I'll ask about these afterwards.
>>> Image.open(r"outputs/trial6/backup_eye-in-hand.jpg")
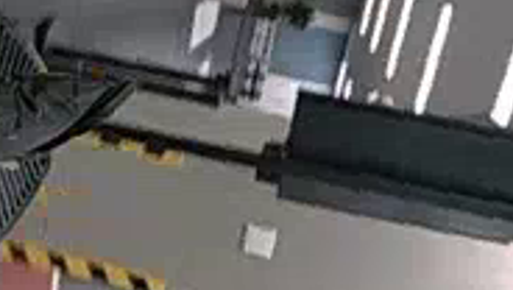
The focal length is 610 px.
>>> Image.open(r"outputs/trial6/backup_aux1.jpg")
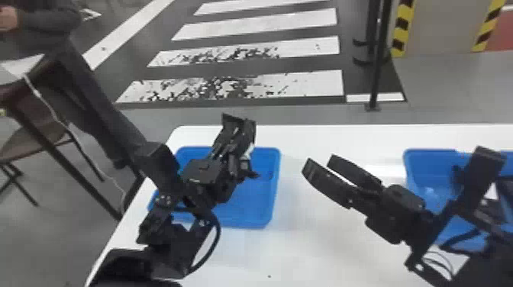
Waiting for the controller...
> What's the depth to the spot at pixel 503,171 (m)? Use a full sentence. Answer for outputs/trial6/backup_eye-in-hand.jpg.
The spot at pixel 503,171 sits 1.66m from the camera.
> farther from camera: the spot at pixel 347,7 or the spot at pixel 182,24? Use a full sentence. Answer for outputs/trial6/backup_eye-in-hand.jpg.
Between the spot at pixel 347,7 and the spot at pixel 182,24, the object deeper in the scene is the spot at pixel 347,7.
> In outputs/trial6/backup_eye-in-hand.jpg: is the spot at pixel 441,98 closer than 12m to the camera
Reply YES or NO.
YES
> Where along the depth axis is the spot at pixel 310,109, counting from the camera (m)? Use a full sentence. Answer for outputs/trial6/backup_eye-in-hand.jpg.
The z-distance from the camera to the spot at pixel 310,109 is 1.69m.
